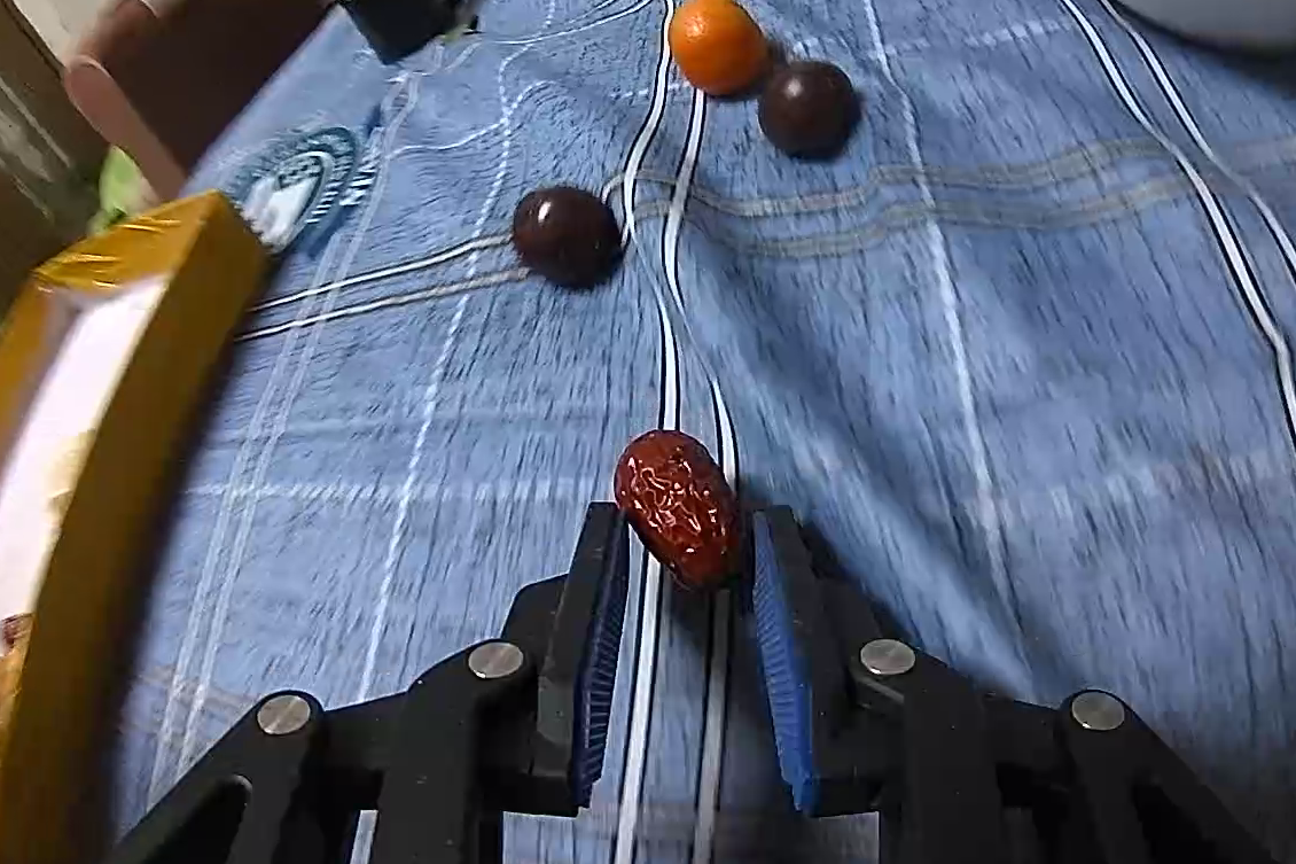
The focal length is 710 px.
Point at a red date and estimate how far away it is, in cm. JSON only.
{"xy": [674, 495], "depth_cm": 11.7}
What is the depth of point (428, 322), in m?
0.205
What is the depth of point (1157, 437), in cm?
10.6
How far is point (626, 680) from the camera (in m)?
0.122
